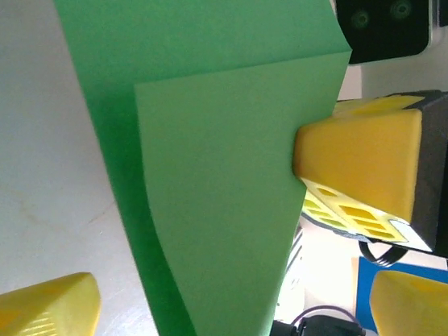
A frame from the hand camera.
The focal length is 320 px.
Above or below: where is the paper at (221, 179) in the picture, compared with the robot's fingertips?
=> The paper at (221, 179) appears above the robot's fingertips in the picture.
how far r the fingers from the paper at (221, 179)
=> That's about 37mm.
